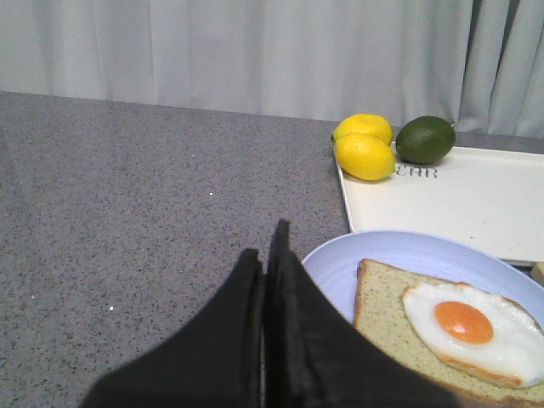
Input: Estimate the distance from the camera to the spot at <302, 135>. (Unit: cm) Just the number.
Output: 67.1
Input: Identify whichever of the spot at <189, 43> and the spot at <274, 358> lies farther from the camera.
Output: spot at <189, 43>
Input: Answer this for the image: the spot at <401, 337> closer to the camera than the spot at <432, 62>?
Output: yes
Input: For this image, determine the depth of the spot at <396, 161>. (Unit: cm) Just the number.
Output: 60.6
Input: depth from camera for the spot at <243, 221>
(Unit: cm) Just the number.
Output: 45.4
